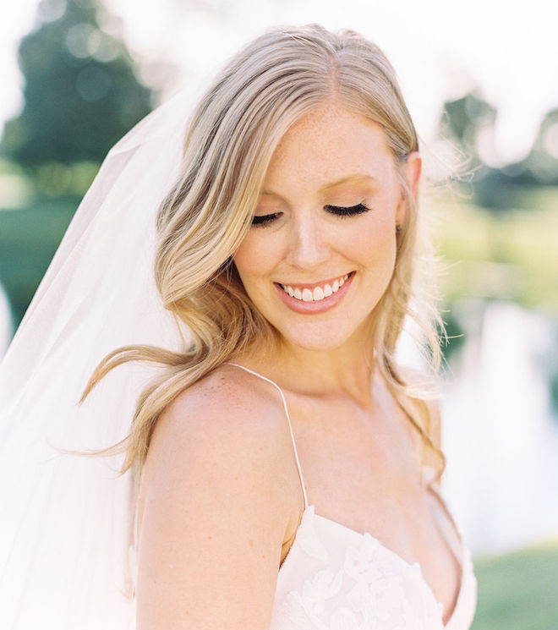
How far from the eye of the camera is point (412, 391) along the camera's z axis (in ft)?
9.43

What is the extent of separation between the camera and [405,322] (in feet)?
9.76

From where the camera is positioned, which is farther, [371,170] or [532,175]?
[532,175]

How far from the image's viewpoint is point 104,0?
35531 mm

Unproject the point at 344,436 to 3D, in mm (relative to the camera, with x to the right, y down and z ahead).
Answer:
(195, 362, 2348)

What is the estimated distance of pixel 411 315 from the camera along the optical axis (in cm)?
277

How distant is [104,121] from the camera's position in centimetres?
3588

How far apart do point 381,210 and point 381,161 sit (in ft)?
0.44

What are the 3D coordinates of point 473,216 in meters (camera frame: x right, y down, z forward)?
(8.11, -4.10, 33.03)

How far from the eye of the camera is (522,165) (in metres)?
42.6

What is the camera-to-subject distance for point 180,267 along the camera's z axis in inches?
83.0

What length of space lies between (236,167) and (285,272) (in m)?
0.32

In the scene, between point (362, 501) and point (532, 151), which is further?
point (532, 151)

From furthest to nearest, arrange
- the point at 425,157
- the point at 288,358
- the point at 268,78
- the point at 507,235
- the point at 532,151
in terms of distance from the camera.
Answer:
1. the point at 532,151
2. the point at 507,235
3. the point at 425,157
4. the point at 288,358
5. the point at 268,78

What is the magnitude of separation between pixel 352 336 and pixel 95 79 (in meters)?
36.0

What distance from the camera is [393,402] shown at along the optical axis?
2.84 meters

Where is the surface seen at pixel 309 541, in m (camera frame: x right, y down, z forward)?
(0.07, 0.55, 1.92)

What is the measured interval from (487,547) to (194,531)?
18.7 feet

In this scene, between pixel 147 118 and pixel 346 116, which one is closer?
pixel 346 116

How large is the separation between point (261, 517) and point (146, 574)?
0.28 meters

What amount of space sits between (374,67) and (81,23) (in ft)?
120

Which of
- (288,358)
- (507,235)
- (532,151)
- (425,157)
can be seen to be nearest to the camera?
(288,358)

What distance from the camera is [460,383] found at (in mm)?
13109
